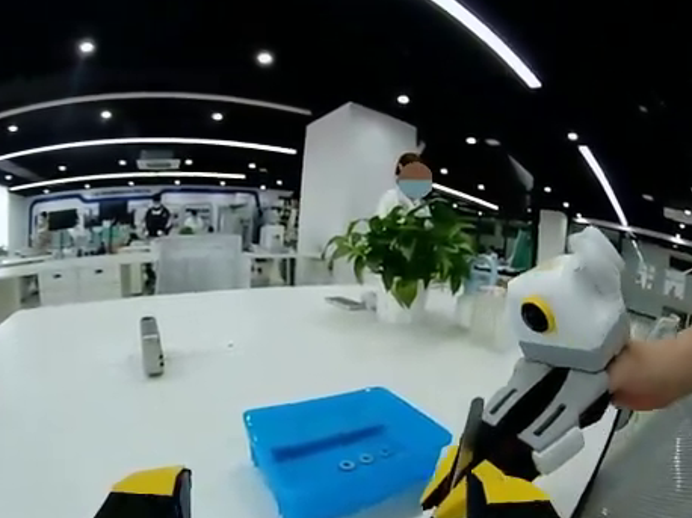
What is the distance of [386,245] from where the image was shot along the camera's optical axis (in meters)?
0.77

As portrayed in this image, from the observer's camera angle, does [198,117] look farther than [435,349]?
Yes

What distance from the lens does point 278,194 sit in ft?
17.20

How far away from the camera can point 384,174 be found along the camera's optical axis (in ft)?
10.63

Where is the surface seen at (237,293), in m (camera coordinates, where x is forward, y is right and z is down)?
(1.064, -0.376, 0.114)

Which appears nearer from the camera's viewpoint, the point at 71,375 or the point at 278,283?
the point at 71,375

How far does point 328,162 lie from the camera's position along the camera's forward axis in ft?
10.85

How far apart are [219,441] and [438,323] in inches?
27.36

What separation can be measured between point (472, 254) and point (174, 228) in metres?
4.95

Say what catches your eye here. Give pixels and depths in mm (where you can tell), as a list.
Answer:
- blue container (337, 452): 285 mm
- desk (58, 411)

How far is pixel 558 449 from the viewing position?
12.2cm

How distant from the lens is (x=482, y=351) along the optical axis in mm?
648

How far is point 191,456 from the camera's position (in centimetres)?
24.8

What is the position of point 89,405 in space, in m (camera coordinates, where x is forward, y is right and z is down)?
(0.290, -0.346, 0.178)

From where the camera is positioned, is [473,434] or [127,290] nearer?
[473,434]

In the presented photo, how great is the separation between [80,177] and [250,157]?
3.00m

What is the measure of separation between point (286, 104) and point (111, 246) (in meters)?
3.43

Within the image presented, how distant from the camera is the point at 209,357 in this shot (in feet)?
1.67
